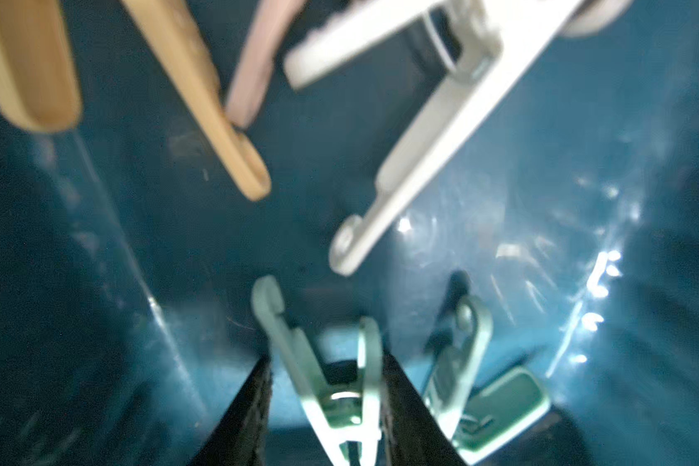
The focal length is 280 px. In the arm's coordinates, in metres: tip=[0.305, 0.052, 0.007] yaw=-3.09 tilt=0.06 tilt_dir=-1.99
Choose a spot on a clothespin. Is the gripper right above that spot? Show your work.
Clothespin: pixel (342, 400)
Spot straight below the gripper: (320, 371)
Gap right in the image ≈ 0.007 m
Gap up in the image ≈ -0.002 m
Image right, in the arm's axes = (cos(yaw), sin(yaw)) = (cos(-3.09), sin(-3.09)) = (-0.999, -0.052)
Image up, in the arm's axes = (-sin(yaw), cos(yaw)) = (0.052, -0.999)
Move = gap right × image right + gap up × image up = 0.007 × (-0.999, -0.052) + (-0.002) × (0.052, -0.999) = (-0.007, 0.002) m
New position = tip + move = (0.305, 0.052) + (-0.007, 0.002) = (0.298, 0.054) m
Distance to move = √((-0.007)² + 0.002²) = 0.007 m
Lined up (within 0.02 m)? 0.007 < 0.02, so yes
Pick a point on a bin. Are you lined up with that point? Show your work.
Bin: pixel (36, 314)
Spot straight below the gripper: (320, 371)
Gap right in the image ≈ -0.060 m
Gap up in the image ≈ 0.042 m
Image right, in the arm's axes = (cos(yaw), sin(yaw)) = (cos(-3.09), sin(-3.09)) = (-0.999, -0.052)
Image up, in the arm's axes = (-sin(yaw), cos(yaw)) = (0.052, -0.999)
Move = gap right × image right + gap up × image up = -0.060 × (-0.999, -0.052) + 0.042 × (0.052, -0.999) = (0.062, -0.039) m
New position = tip + move = (0.305, 0.052) + (0.062, -0.039) = (0.367, 0.013) m
Distance to move = √(0.062² + (-0.039)²) = 0.073 m
Lined up (within 0.02 m)? 0.073 ≥ 0.02, so no
